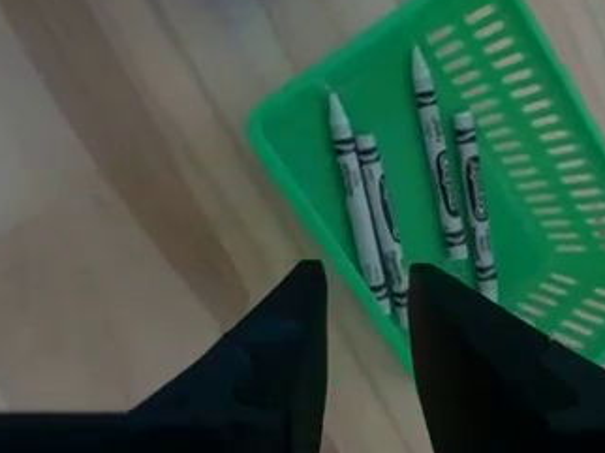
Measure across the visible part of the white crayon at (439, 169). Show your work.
Actual size ≈ 9.1 cm
Endpoints: (415, 48), (458, 258)
Size in pixels = sqrt((458 - 415)^2 + (258 - 48)^2) = 214 px
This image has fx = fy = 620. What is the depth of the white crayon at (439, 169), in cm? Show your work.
Depth = focal length * actual size / size in pixels = 620 * 9.1 / 214 = 26.4 cm
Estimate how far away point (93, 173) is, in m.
0.223
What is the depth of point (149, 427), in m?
0.035
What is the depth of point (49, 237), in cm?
21.7
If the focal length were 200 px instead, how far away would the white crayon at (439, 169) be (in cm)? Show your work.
Depth = focal length * actual size / size in pixels = 200 * 9.1 / 214 = 8.5 cm
